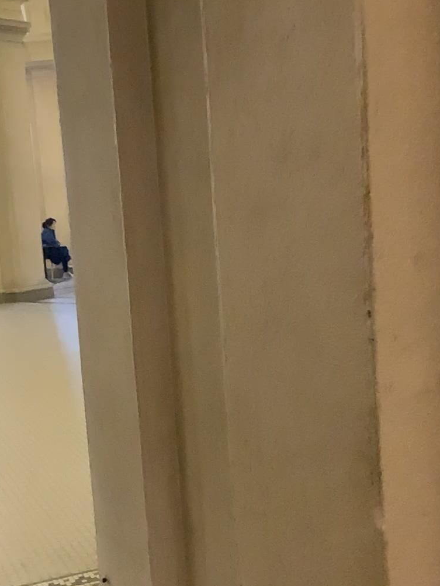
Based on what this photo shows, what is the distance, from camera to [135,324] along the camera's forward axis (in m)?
2.32

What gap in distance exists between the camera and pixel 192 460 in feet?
7.49

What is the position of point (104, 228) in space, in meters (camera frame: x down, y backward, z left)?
(-0.17, -2.46, 0.30)

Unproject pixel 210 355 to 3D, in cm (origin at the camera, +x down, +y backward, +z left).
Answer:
(14, -214, 2)

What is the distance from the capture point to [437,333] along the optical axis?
1.37 meters

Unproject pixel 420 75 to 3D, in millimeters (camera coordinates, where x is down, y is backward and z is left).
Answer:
(-300, -1311, -276)

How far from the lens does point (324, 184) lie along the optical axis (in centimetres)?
140

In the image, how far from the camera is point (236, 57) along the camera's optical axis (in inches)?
64.2

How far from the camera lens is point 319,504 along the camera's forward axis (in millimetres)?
1506

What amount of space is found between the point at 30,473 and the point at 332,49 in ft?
13.1

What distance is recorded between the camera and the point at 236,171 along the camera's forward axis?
1.67m

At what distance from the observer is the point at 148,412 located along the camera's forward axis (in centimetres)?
234

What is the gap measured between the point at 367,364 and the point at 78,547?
2.92m

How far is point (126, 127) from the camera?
7.50ft
